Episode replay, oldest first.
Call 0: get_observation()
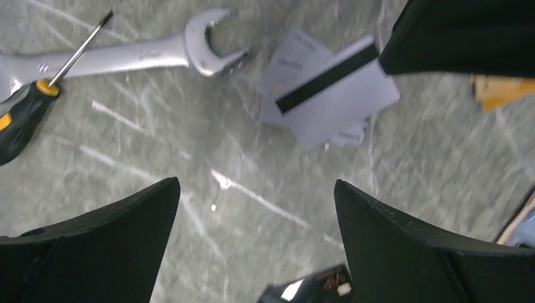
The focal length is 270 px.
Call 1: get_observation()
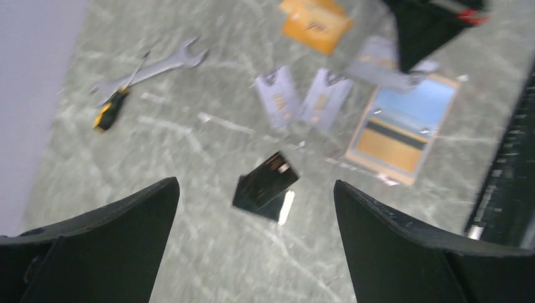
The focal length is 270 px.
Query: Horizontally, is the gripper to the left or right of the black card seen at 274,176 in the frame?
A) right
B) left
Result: B
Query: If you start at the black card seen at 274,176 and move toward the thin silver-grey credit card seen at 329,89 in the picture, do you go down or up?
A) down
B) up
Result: B
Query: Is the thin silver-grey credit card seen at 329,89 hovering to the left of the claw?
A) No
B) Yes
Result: A
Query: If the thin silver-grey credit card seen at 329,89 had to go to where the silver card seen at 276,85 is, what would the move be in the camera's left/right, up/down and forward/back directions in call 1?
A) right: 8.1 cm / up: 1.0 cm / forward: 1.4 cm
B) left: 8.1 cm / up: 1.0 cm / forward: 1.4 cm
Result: B
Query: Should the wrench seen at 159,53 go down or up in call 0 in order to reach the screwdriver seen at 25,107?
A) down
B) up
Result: A
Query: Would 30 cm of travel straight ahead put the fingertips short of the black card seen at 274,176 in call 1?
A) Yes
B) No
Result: B
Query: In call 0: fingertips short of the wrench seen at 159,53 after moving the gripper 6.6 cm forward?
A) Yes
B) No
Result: A
